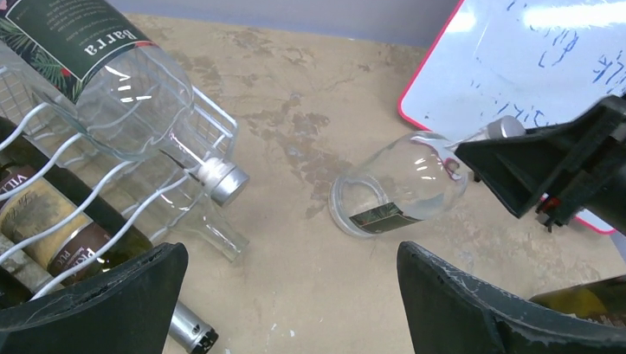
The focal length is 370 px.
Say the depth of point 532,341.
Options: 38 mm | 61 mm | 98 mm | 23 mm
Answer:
61 mm
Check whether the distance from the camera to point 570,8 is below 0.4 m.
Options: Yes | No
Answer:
No
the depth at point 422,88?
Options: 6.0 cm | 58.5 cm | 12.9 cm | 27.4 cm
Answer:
58.5 cm
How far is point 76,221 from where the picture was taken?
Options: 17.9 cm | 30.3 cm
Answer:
30.3 cm
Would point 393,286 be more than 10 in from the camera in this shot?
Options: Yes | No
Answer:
Yes
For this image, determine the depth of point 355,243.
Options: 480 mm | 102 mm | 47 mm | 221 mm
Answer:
480 mm
